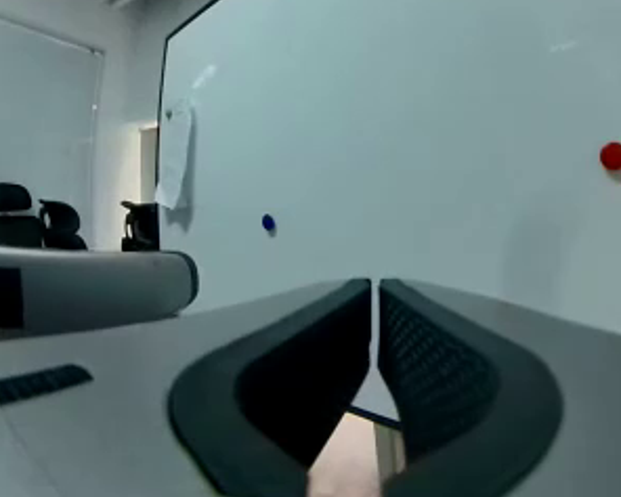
How far away does the red magnet at (613,154) sit from the point where this was shot? (in centimetres)
Answer:
About 22.3 cm.
How far away does the spot at pixel (91,5) sit from the point where this was shot? (in centimetres)
Answer:
About 184.5 cm.
How far away does the spot at pixel (454,120) sit from the point where this was shot? (in centimetres)
Answer:
About 33.4 cm.
How far away does the spot at pixel (217,49) sit from the point where this was shot? (in centimetres)
Answer:
About 66.4 cm.
How far away does the spot at pixel (84,170) sit from the point where this was shot? (in centimetres)
Answer:
About 223.8 cm.
How far away does the spot at pixel (139,217) sit from the point where this was shot? (in centimetres)
Answer:
About 111.4 cm.
what depth is the spot at pixel (324,231) at
(in centimetres)
Answer:
About 51.4 cm.
camera to the spot at pixel (301,30) distance pls
(in centimetres)
Answer:
About 47.3 cm.
